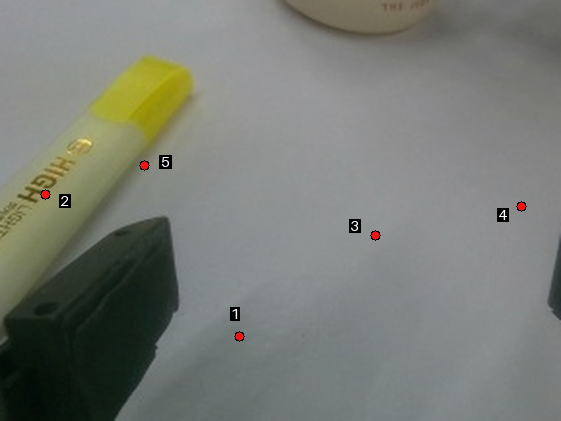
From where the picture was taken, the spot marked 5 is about 6.4 in away.
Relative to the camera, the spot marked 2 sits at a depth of 5.3 in.
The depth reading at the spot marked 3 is 6.0 in.
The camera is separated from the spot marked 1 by 5.0 in.
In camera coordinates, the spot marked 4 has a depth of 6.5 in.
